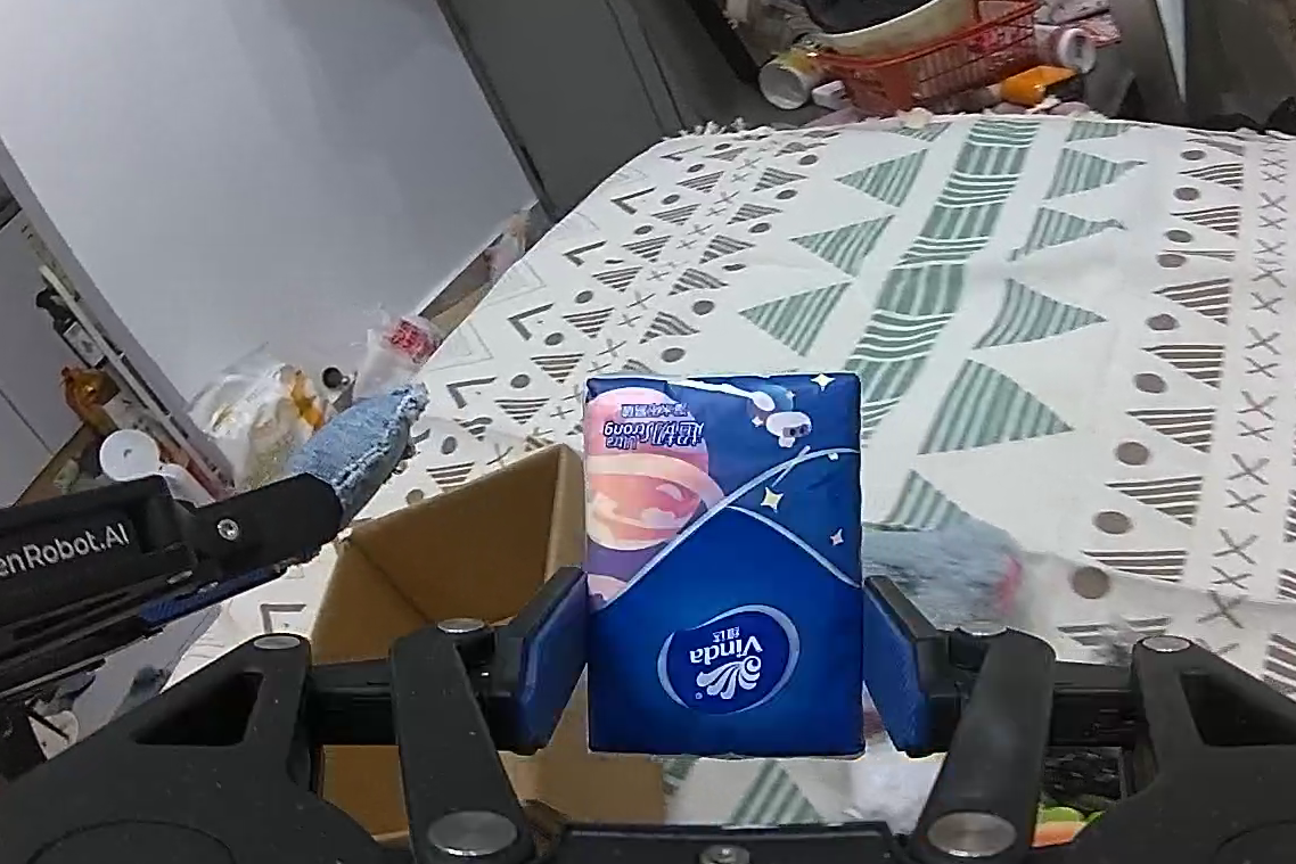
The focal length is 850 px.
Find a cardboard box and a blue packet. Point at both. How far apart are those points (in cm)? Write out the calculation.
Cardboard box: pixel (474, 550), depth: about 44.3 cm
Blue packet: pixel (721, 488), depth: about 13.6 cm
Offset in the image plane: about 15.5 cm
Depth offset = 44.3 - 13.6 = 30.7 cm
Straight-line distance = sqrt(offset in the image plane^2 + depth offset^2) = sqrt(15.5^2 + 30.7^2) = 34.4 cm
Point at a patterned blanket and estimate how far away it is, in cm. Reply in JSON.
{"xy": [1253, 386], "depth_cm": 38.8}
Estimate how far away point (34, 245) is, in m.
1.307
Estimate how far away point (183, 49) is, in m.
1.199
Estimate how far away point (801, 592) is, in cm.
13.2
